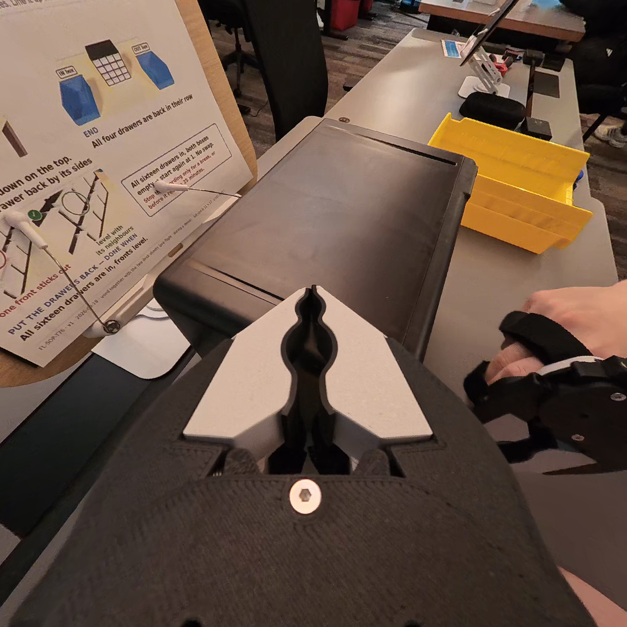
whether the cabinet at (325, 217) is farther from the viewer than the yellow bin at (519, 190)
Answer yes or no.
no
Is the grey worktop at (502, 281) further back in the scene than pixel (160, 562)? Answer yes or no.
yes
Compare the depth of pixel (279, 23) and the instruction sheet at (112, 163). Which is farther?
pixel (279, 23)
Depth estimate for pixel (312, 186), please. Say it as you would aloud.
twenty-one centimetres
